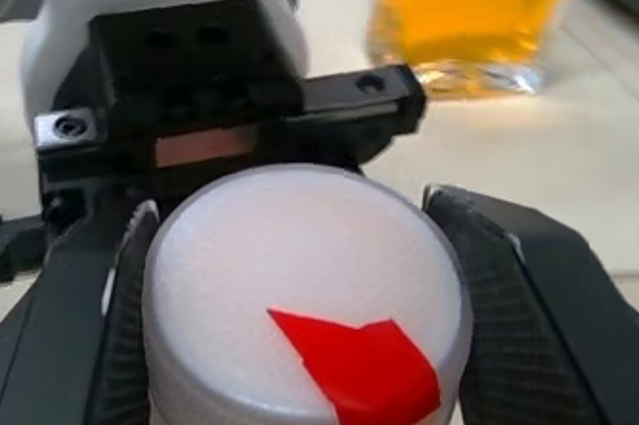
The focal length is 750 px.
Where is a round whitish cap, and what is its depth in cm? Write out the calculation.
Location: (308, 328)
Edges: (148, 346), (467, 346)
Apparent size = 467 - 148 = 319 px
Real size ≈ 3.2 cm
Distance = focal length × real size / apparent size = 750 × 3.2 / 319 = 7.5 cm
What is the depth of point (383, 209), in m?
0.087
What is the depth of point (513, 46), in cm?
40.2
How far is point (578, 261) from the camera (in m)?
0.072
